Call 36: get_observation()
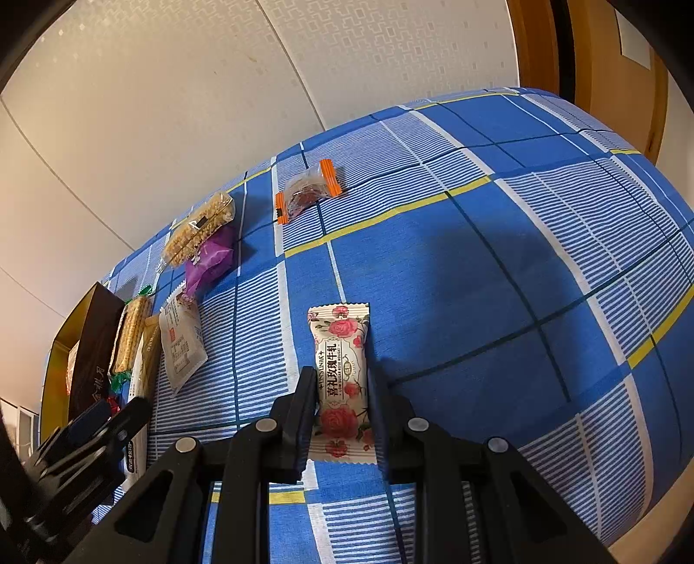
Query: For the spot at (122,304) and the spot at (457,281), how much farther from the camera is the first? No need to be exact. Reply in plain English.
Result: Estimated 13 cm.
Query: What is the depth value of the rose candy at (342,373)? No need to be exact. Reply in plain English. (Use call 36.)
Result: The camera is 11 cm from the rose candy at (342,373).
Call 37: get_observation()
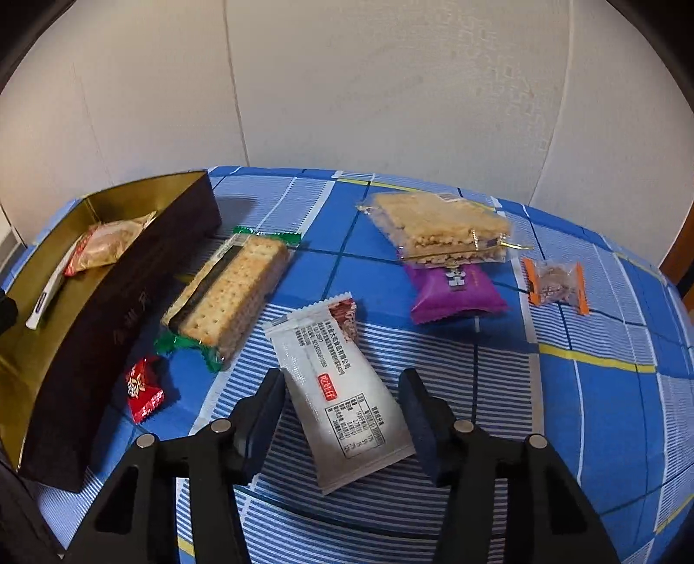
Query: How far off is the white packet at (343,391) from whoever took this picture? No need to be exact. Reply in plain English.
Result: 11 cm, roughly.
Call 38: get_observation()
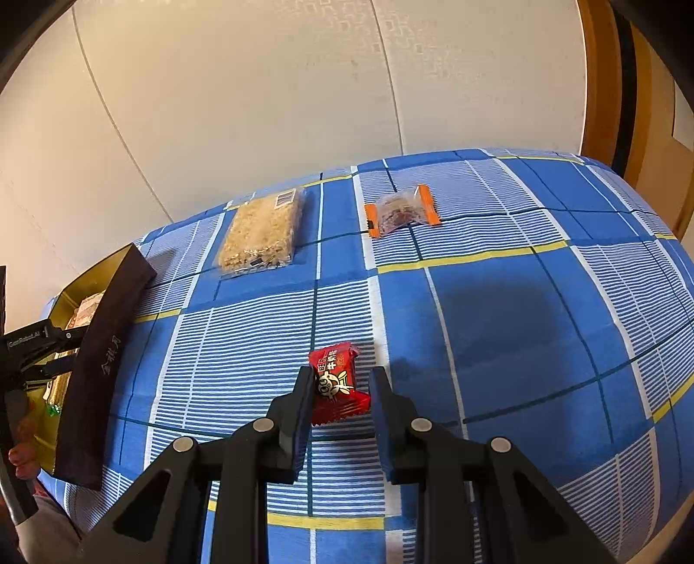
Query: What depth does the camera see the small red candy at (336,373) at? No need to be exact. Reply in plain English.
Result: Depth: 12 cm.
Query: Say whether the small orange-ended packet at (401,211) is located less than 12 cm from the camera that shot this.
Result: no
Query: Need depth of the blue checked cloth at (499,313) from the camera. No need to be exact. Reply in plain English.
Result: Maybe 14 cm.
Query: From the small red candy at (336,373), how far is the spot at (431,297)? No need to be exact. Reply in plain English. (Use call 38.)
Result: I get 8 cm.
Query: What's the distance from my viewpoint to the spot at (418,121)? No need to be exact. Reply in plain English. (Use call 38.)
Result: Its depth is about 29 cm.
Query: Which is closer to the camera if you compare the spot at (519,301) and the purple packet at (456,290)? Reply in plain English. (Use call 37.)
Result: The purple packet at (456,290), I think.
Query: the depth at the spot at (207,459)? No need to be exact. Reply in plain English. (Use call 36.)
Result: Roughly 6 cm from the viewpoint.
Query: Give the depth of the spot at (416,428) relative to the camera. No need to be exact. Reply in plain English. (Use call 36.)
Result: That's 7 cm.
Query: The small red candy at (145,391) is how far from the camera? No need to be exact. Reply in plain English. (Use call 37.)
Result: About 11 cm from the camera.
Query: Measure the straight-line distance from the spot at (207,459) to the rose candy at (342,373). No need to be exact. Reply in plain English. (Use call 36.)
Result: 7 cm
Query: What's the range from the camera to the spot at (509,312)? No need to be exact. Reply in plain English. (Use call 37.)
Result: 15 cm or so.
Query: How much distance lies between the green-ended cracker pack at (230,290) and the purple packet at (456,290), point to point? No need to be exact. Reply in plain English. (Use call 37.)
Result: 12 cm
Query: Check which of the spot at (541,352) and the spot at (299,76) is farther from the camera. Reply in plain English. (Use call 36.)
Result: The spot at (299,76) is further.
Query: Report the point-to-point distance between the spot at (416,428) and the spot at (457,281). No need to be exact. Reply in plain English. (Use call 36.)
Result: Roughly 9 cm.
